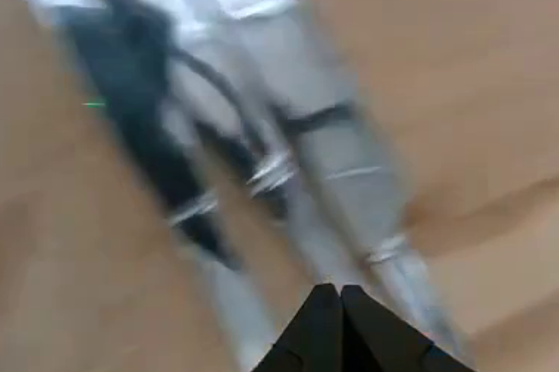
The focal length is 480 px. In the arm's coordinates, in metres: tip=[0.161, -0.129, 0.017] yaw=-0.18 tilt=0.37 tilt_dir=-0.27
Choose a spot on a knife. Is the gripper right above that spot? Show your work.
Knife: pixel (112, 30)
Where the gripper would land: (291, 258)
Offset right in the image ≈ -0.039 m
Offset up in the image ≈ 0.059 m
Image right, in the arm's axes = (cos(yaw), sin(yaw)) = (cos(-0.18), sin(-0.18)) = (0.984, -0.179)
Image up, in the arm's axes = (-sin(yaw), cos(yaw)) = (0.179, 0.984)
Move = offset right × image right + offset up × image up = -0.039 × (0.984, -0.179) + 0.059 × (0.179, 0.984) = (-0.028, 0.065) m
Target = tip + move = (0.161, -0.129) + (-0.028, 0.065) = (0.133, -0.064) m
Distance to move = √((-0.028)² + 0.065²) = 0.071 m
Lined up (within 0.02 m)? 0.071 ≥ 0.02, so no
